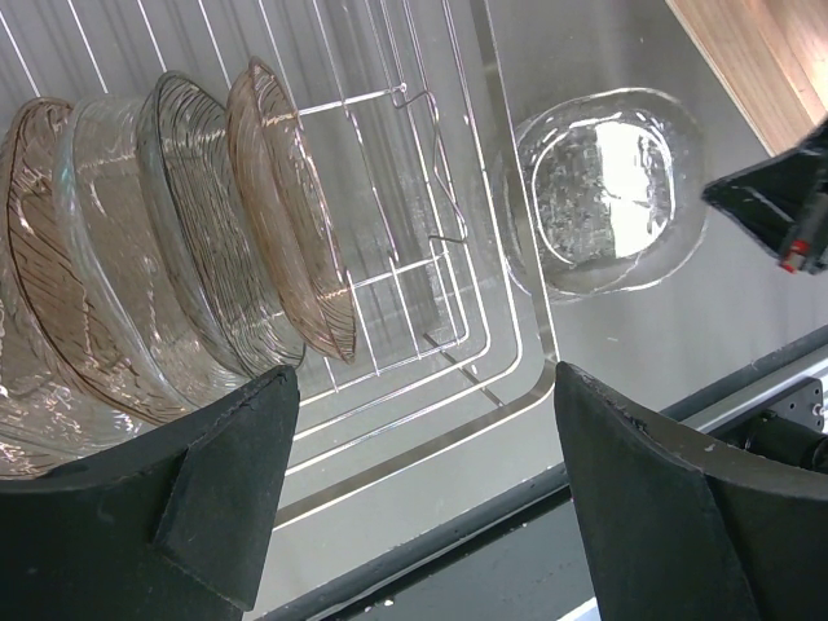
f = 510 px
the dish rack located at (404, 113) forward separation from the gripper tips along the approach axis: 24.1 centimetres.
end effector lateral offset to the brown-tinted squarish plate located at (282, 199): Left 5.3 centimetres.
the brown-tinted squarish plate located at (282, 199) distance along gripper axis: 7.1 centimetres.
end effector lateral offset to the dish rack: Left 1.4 centimetres.
